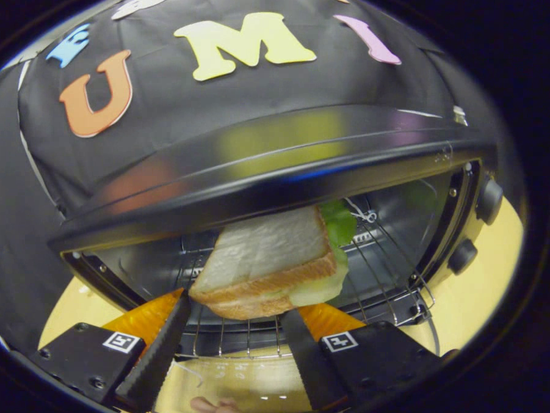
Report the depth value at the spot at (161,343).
I'd estimate 6.2 cm.
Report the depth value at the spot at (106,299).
I'd estimate 9.6 cm.
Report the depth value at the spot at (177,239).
I'd estimate 21.9 cm.
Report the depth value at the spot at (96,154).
I'd estimate 40.7 cm.
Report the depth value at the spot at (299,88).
I'd estimate 43.1 cm.
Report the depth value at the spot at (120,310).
I'd estimate 10.6 cm.
